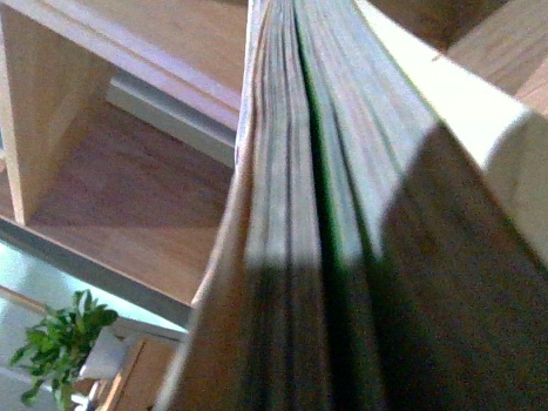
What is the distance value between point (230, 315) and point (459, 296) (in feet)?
0.11

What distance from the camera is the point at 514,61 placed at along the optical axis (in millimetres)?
339

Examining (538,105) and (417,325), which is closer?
(417,325)

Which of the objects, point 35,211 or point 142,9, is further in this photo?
point 35,211

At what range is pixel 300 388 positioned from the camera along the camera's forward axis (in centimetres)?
6.2

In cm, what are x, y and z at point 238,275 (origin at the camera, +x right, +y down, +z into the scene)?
(-0.5, 1.0, 6.9)

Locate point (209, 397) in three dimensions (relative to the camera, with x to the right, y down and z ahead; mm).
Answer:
(-9, 25, 62)

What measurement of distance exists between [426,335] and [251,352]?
0.97 inches

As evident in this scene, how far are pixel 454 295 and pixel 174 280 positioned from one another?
2.817 ft

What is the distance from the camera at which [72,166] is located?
33.82 inches

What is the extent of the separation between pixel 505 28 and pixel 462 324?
0.38 metres

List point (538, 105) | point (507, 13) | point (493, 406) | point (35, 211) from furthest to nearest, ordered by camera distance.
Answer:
point (35, 211) → point (507, 13) → point (538, 105) → point (493, 406)

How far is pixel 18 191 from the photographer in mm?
640

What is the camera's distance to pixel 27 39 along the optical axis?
378 mm

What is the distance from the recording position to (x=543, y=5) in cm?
33.9

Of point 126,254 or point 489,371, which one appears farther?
point 126,254

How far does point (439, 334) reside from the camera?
0.07 m

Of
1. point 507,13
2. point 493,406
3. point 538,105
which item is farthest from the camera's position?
point 507,13

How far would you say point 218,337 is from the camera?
6.5cm

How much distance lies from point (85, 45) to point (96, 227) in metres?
0.60

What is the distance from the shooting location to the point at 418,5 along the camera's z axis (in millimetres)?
435

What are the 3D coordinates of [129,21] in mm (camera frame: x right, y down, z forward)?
(-94, -120, 295)

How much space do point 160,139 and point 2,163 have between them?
0.31 metres
